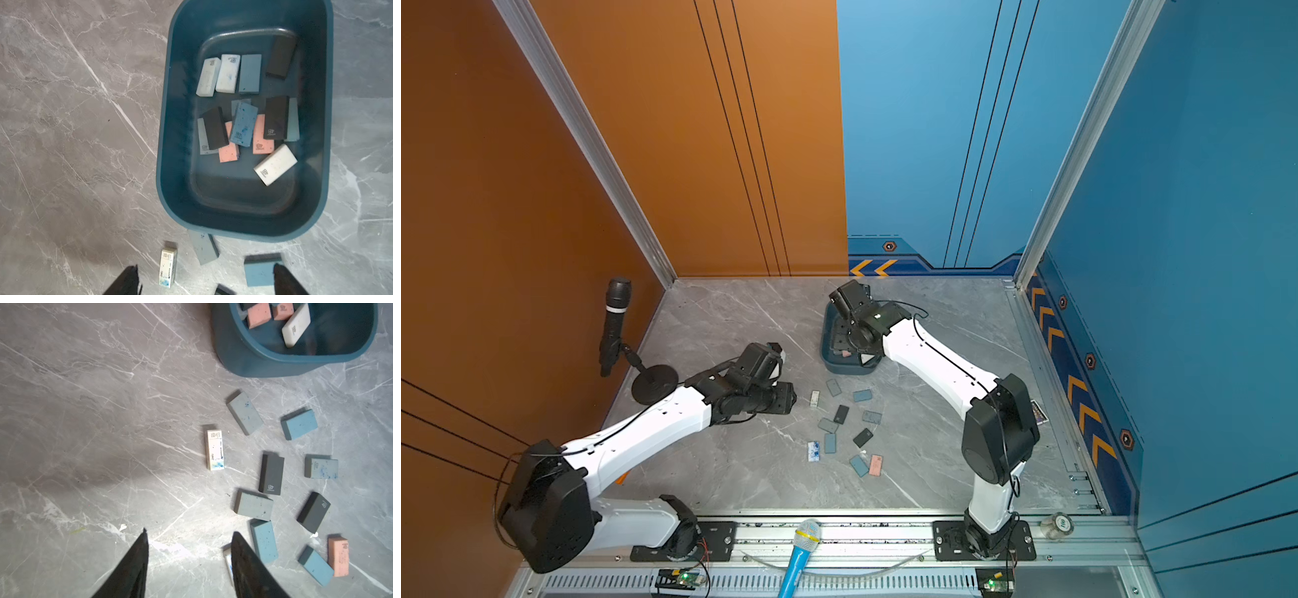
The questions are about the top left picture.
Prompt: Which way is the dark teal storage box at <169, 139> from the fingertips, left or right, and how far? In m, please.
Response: 0.042 metres left

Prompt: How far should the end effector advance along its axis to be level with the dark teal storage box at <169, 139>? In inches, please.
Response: 6.1 inches

